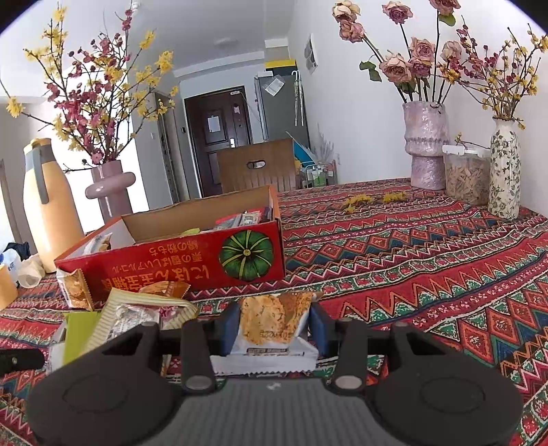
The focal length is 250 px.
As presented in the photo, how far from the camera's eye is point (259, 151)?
4.061 feet

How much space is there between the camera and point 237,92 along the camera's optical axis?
13.632 ft

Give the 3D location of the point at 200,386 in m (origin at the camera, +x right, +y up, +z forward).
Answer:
(-0.018, -0.034, 0.054)

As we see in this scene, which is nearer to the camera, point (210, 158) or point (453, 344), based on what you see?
point (453, 344)

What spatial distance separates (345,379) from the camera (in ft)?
0.189

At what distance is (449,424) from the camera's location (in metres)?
0.034

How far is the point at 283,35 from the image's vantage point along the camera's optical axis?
272.9 centimetres

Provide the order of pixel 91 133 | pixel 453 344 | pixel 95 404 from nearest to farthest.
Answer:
pixel 95 404, pixel 453 344, pixel 91 133

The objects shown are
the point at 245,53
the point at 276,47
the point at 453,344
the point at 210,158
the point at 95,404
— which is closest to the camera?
the point at 95,404

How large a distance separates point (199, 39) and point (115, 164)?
3.464 meters

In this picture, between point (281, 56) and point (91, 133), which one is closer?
point (91, 133)

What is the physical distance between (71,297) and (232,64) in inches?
185.55

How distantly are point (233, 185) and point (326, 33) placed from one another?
137.2 cm

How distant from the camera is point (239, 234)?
0.259 m

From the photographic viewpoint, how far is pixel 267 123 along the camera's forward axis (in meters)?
2.902

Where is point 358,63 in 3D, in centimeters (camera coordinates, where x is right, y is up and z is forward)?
(45.8, 101.2, 107.5)

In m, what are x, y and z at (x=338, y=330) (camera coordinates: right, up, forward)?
(0.025, -0.032, 0.094)

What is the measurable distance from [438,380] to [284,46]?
4176 mm

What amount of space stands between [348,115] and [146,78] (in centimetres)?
137.2

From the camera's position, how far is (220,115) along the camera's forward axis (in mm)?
4338

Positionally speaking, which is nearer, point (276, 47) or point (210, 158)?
point (276, 47)

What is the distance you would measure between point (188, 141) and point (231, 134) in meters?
0.853

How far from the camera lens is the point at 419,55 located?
1.235 feet
